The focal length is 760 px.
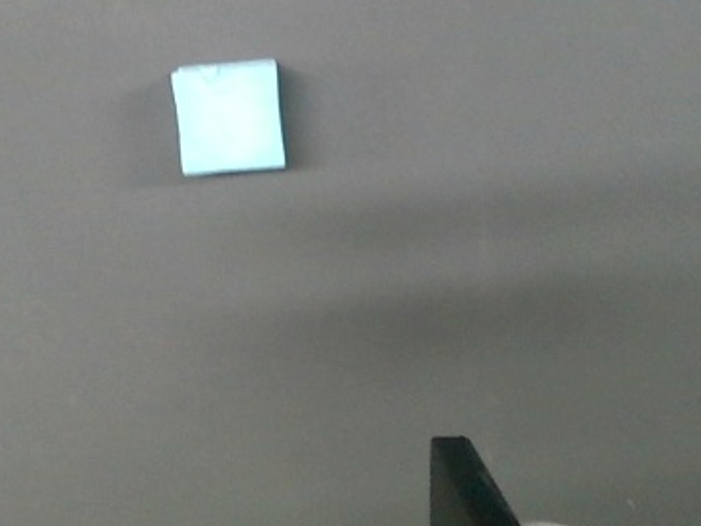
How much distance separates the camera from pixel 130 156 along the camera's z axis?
0.487 m

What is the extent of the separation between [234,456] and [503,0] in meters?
0.366

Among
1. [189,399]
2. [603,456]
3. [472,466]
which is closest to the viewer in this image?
[472,466]

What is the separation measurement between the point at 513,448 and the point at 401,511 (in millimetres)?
95

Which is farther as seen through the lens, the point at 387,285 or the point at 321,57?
the point at 387,285

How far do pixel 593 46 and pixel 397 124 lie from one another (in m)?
0.134

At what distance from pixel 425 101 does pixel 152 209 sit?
19.4 centimetres

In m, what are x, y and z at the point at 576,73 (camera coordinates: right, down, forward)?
(0.145, -0.123, 0.502)

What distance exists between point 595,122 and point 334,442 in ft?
0.941

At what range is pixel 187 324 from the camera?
0.528 meters

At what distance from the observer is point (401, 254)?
0.528 metres

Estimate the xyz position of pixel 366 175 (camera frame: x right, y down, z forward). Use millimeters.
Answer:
(10, -59, 508)

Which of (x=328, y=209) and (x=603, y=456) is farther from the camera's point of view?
(x=603, y=456)

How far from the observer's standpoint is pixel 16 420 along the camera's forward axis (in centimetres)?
53.7

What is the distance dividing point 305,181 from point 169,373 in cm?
16.9

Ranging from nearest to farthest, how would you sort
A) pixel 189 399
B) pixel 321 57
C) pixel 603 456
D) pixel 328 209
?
pixel 321 57
pixel 328 209
pixel 189 399
pixel 603 456

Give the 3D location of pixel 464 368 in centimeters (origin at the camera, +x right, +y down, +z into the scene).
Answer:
(7.9, 7.3, 56.0)

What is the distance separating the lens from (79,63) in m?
0.465

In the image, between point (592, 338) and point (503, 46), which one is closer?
point (503, 46)

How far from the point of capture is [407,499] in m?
0.589

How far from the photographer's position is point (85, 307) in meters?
0.516

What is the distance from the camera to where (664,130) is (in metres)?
0.520

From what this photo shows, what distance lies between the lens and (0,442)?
54.1 centimetres
